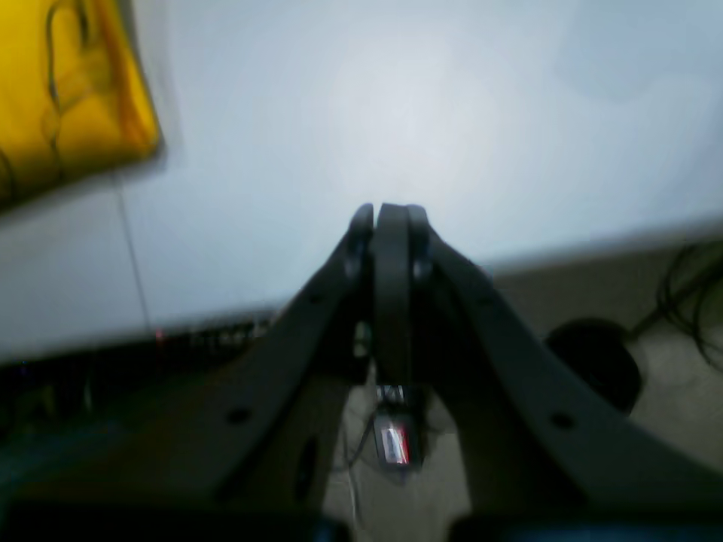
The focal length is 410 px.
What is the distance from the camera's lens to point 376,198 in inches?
7.09

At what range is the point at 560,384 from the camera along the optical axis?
0.199ft

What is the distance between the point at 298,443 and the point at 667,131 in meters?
0.168

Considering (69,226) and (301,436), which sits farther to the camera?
(69,226)

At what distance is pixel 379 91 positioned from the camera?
0.576ft

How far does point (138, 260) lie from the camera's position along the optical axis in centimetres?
21.9

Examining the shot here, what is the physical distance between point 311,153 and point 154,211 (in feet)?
0.284

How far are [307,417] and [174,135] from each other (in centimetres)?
18.1

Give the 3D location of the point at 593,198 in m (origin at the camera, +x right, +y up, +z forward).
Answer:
(0.091, 0.029, 0.155)

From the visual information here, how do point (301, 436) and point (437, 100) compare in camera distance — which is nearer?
point (301, 436)

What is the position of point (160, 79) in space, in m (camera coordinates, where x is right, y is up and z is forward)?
(-0.095, 0.091, 0.205)

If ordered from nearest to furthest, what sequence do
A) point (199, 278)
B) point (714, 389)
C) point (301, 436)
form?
1. point (301, 436)
2. point (199, 278)
3. point (714, 389)

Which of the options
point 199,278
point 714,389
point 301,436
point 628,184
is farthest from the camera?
point 714,389

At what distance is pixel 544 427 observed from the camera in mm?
53

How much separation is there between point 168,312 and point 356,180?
11.8 cm

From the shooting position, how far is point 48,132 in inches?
8.11

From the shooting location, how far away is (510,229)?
16.5cm

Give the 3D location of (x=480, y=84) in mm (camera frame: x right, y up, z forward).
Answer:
(49, 76, 163)

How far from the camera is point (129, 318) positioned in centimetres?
22.4

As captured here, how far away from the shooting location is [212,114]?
0.653 ft

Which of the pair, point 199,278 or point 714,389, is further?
point 714,389

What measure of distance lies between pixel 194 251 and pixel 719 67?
0.761ft
